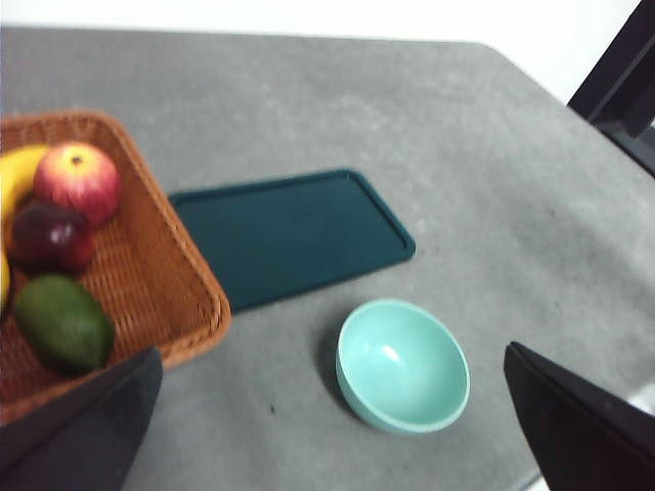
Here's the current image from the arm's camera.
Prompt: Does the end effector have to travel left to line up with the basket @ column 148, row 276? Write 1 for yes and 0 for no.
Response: 1

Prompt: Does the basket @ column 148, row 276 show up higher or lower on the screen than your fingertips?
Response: higher

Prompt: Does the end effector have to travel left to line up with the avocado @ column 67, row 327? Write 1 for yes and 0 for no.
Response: 1

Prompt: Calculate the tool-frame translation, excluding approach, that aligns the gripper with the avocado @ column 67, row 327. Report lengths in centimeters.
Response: 18.8 cm left, then 9.7 cm down

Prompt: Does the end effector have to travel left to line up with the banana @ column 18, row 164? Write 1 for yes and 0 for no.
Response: 1

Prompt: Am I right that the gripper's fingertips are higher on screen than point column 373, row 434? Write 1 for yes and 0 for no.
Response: 1

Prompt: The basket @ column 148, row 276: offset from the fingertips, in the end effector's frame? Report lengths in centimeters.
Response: 17.0 cm left, then 10.3 cm down, then 28.1 cm forward

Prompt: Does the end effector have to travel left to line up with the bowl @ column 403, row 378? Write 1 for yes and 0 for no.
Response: 0

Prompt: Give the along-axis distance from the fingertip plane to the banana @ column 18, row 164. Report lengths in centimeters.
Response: 30.8 cm

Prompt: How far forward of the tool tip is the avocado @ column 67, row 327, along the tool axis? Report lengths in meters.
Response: 0.180 m

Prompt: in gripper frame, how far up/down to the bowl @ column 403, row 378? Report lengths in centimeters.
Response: 20.2 cm down

